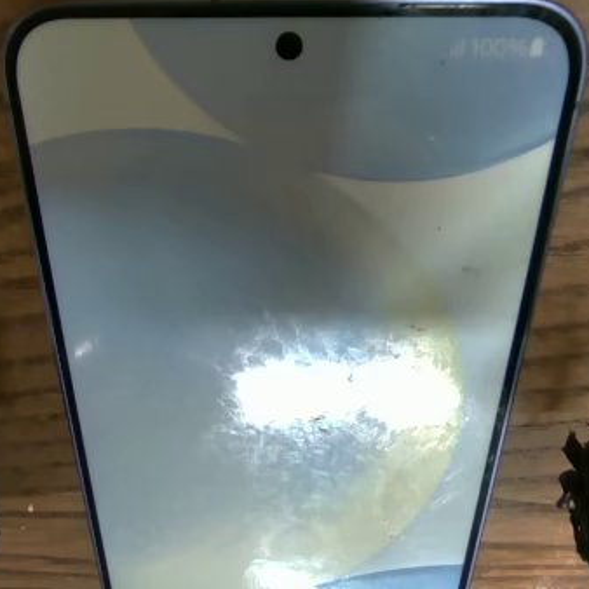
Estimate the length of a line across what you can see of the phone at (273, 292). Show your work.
Real size ≈ 7.5 cm
Edges: (46, 292), (535, 292)
Size in pixels = 535 - 46 = 489 px
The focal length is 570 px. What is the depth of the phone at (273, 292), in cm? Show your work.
Distance from the camera = focal length · real size / size in pixels = 570 · 7.5 / 489 = 8.7 cm
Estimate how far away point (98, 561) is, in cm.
11.6
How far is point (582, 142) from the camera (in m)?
0.084
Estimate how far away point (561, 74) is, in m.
0.071
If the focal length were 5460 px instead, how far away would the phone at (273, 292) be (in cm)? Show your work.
Distance from the camera = focal length · real size / size in pixels = 5460 · 7.5 / 489 = 83.7 cm
